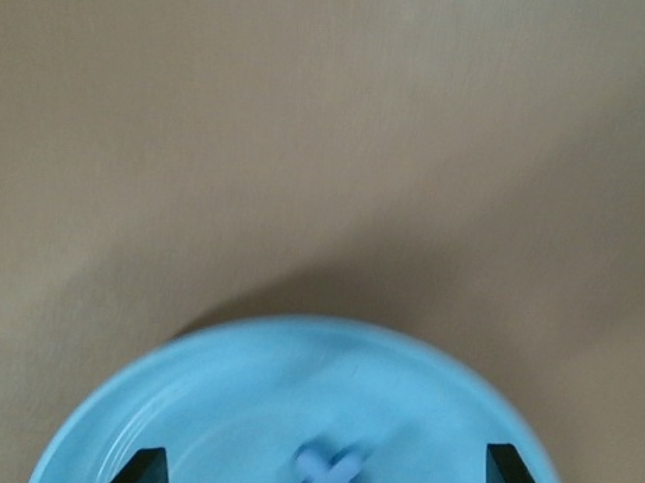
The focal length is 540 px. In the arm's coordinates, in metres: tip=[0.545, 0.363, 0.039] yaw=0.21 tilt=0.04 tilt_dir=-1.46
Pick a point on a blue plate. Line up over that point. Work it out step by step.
Blue plate: pixel (324, 439)
Spot straight below the gripper: (333, 404)
Offset right in the image ≈ -0.004 m
Offset up in the image ≈ -0.014 m
Image right, in the arm's axes = (cos(yaw), sin(yaw)) = (cos(0.21), sin(0.21)) = (0.978, 0.208)
Image up, in the arm's axes = (-sin(yaw), cos(yaw)) = (-0.208, 0.978)
Move = offset right · image right + offset up · image up = -0.004 · (0.978, 0.208) + (-0.014) · (-0.208, 0.978) = (-0.001, -0.015) m
Goal = tip + move = (0.545, 0.363) + (-0.001, -0.015) = (0.544, 0.348) m
Length of the move = √((-0.001)² + (-0.015)²) = 0.015 m
Already lined up (within 0.02 m)? 0.015 < 0.02, so yes
